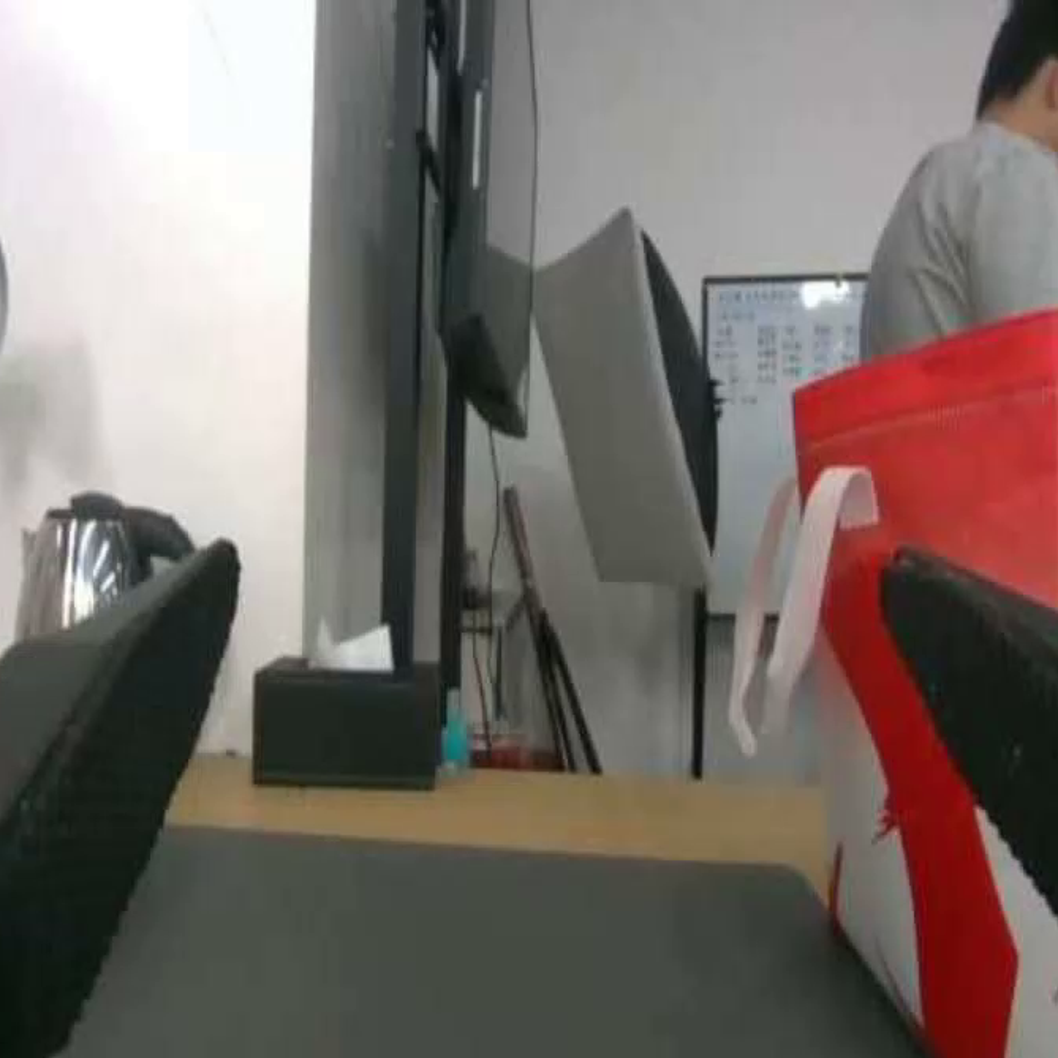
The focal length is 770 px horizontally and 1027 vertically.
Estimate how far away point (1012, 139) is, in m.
1.10
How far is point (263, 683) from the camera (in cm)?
84.0
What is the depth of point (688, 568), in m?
1.90
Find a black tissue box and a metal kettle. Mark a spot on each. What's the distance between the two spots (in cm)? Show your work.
Black tissue box: pixel (331, 729), depth: about 84.8 cm
Metal kettle: pixel (94, 547), depth: about 85.6 cm
Difference across the image: about 30.5 cm
Depth difference = 85.6 - 84.8 = 0.8 cm
Straight-line distance = sqrt(difference across the image^2 + depth difference^2) = sqrt(30.5^2 + 0.8^2) = 30.5 cm
